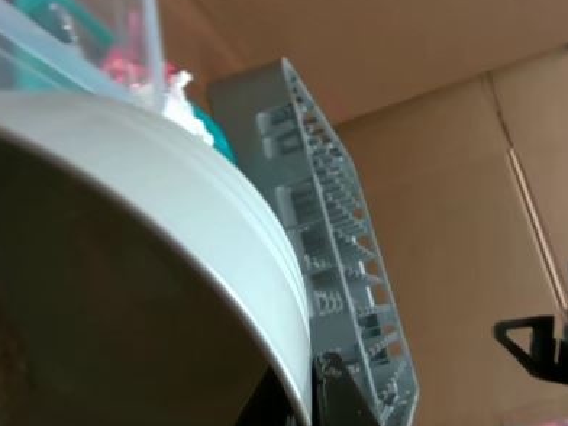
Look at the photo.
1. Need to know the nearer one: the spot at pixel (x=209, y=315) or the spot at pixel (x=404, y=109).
The spot at pixel (x=209, y=315), it seems.
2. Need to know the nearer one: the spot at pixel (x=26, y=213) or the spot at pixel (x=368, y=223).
The spot at pixel (x=26, y=213), it seems.
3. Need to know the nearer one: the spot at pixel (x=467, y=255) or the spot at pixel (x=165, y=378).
The spot at pixel (x=165, y=378), it seems.
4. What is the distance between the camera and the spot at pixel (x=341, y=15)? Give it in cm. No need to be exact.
Its depth is about 74 cm.
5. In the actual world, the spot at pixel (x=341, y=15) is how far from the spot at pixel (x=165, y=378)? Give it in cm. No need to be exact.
71 cm or so.
